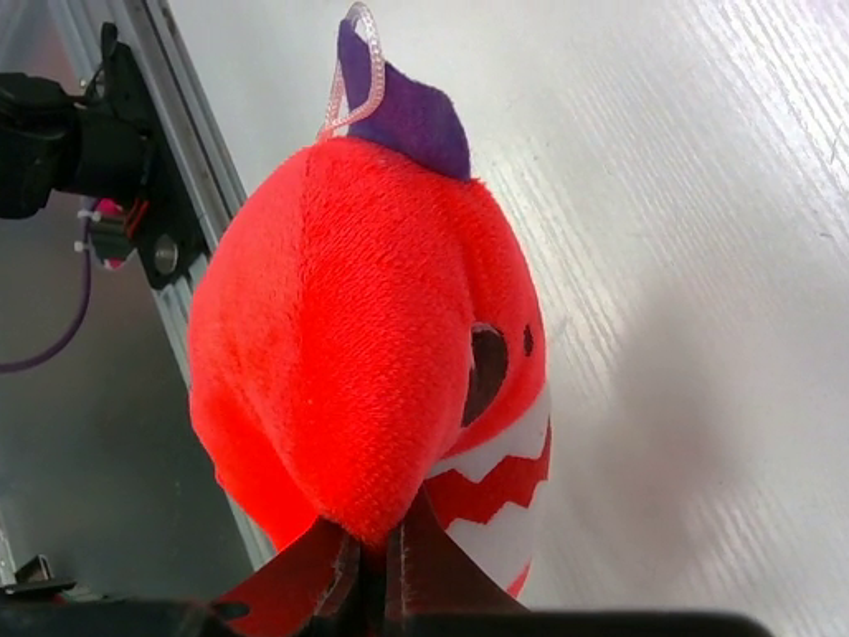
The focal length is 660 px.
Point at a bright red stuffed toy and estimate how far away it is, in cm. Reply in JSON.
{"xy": [365, 334], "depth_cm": 11.1}
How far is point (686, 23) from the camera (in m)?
0.27
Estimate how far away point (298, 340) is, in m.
0.11
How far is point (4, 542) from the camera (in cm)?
74.9
